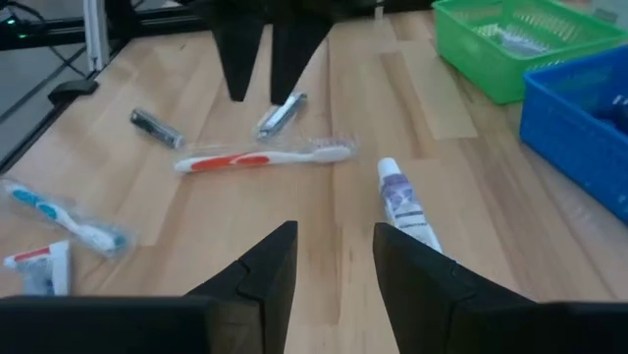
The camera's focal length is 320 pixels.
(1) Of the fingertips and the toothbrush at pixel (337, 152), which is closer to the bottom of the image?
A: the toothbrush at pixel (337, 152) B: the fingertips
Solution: B: the fingertips
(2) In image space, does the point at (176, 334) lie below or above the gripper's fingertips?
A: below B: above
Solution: A: below
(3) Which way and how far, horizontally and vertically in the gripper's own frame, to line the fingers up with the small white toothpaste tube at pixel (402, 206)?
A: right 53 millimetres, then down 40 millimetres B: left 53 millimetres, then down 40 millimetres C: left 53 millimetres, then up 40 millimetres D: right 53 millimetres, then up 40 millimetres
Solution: A: right 53 millimetres, then down 40 millimetres
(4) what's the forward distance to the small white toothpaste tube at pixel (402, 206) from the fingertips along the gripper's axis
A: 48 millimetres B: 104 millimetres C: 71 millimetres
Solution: B: 104 millimetres
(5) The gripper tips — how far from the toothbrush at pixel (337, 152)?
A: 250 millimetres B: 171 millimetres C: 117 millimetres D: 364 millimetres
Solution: B: 171 millimetres
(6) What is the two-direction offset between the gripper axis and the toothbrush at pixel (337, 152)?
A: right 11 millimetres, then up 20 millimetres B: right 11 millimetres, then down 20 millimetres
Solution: B: right 11 millimetres, then down 20 millimetres
